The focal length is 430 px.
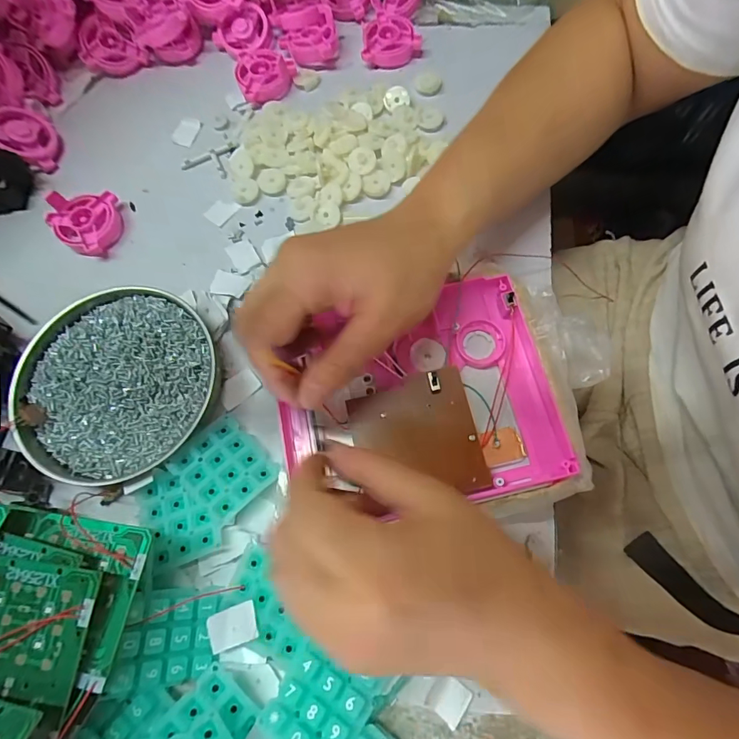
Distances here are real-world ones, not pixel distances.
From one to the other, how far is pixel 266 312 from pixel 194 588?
0.620 ft

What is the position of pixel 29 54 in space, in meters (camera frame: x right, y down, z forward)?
(-0.302, -0.281, 0.392)

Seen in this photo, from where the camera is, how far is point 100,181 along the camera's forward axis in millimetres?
381

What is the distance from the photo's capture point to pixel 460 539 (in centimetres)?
17.5

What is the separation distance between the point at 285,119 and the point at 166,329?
0.704 ft

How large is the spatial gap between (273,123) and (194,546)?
34.5 centimetres

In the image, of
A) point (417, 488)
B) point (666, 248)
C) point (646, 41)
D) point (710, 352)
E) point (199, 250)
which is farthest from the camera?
point (666, 248)

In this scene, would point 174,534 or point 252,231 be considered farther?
point 252,231

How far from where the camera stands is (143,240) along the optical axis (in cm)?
35.8

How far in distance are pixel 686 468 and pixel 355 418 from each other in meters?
0.24

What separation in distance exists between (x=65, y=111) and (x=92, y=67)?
0.05m

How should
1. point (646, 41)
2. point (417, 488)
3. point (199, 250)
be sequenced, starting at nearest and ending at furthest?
1. point (417, 488)
2. point (646, 41)
3. point (199, 250)

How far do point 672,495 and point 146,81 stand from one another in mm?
579

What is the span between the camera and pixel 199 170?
376mm

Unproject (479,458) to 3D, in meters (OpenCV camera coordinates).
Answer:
(0.064, 0.052, 0.247)

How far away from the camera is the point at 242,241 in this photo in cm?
35.2

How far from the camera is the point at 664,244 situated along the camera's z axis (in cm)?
38.8

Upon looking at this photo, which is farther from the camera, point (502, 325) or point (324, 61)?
point (324, 61)

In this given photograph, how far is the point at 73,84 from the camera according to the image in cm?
41.2

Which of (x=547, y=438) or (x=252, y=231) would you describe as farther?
(x=252, y=231)

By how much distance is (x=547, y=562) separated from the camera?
0.862 ft

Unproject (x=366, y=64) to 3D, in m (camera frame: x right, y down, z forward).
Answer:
(-0.002, -0.284, 0.394)

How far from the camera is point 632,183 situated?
2.853 ft
